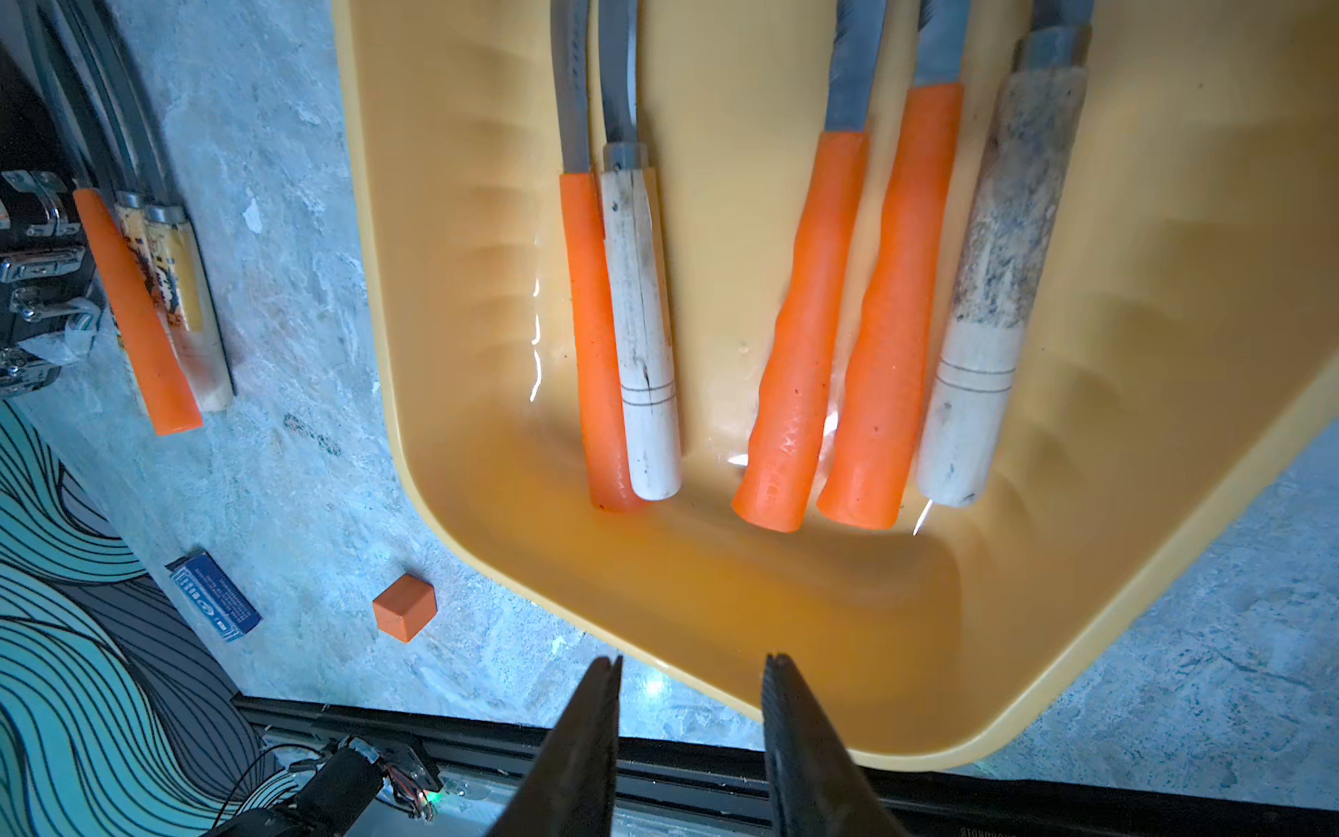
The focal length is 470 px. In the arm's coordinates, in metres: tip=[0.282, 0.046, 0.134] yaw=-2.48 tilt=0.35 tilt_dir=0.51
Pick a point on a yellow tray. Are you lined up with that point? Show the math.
Yellow tray: at (1178, 376)
Going straight down, the gripper lands at: (777, 441)
Error right in the picture: about 0.098 m
Error up in the picture: about 0.046 m
Picture right, in the arm's axes = (cos(yaw), sin(yaw)) = (cos(-2.48), sin(-2.48)) = (-0.789, -0.614)
Picture up, in the arm's axes = (-sin(yaw), cos(yaw)) = (0.614, -0.789)
Move = error right * picture right + error up * picture up = 0.098 * (-0.789, -0.614) + 0.046 * (0.614, -0.789) = (-0.049, -0.096) m
New position = tip + move = (0.282, 0.046) + (-0.049, -0.096) = (0.233, -0.050) m
Length of the move = sqrt((-0.049)^2 + (-0.096)^2) = 0.108 m
Lined up (within 0.02 m)? 0.108 >= 0.02, so no
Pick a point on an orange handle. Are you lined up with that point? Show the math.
Orange handle: at (769, 503)
Going straight down, the gripper lands at: (777, 441)
Error right in the picture: about -0.002 m
Error up in the picture: about -0.027 m
Picture right, in the arm's axes = (cos(yaw), sin(yaw)) = (cos(-2.48), sin(-2.48)) = (-0.789, -0.614)
Picture up, in the arm's axes = (-sin(yaw), cos(yaw)) = (0.614, -0.789)
Move = error right * picture right + error up * picture up = -0.002 * (-0.789, -0.614) + (-0.027) * (0.614, -0.789) = (-0.015, 0.023) m
New position = tip + move = (0.282, 0.046) + (-0.015, 0.023) = (0.267, 0.069) m
Length of the move = sqrt((-0.015)^2 + 0.023^2) = 0.027 m
Lined up (within 0.02 m)? 0.027 >= 0.02, so no
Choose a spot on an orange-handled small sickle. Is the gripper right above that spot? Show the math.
Orange-handled small sickle: at (583, 222)
Going straight down, the gripper lands at: (777, 441)
Error right in the picture: about -0.082 m
Error up in the picture: about 0.075 m
Picture right, in the arm's axes = (cos(yaw), sin(yaw)) = (cos(-2.48), sin(-2.48)) = (-0.789, -0.614)
Picture up, in the arm's axes = (-sin(yaw), cos(yaw)) = (0.614, -0.789)
Move = error right * picture right + error up * picture up = -0.082 * (-0.789, -0.614) + 0.075 * (0.614, -0.789) = (0.111, -0.009) m
New position = tip + move = (0.282, 0.046) + (0.111, -0.009) = (0.393, 0.037) m
Length of the move = sqrt(0.111^2 + (-0.009)^2) = 0.111 m
Lined up (within 0.02 m)? 0.111 >= 0.02, so no
